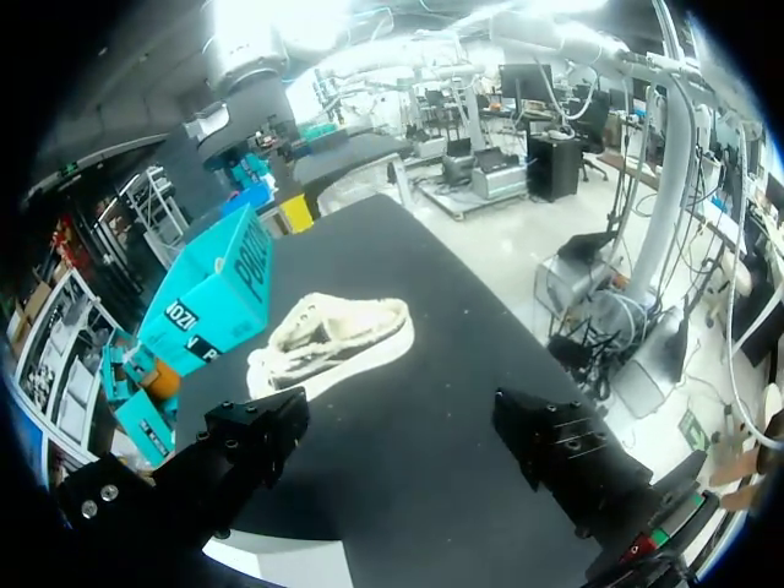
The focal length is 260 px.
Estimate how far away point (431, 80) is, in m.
1.329
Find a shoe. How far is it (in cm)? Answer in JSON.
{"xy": [331, 349], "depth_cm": 27.7}
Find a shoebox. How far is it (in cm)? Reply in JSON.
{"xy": [211, 300], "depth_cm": 37.2}
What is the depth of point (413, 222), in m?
0.590
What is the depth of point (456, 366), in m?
0.322
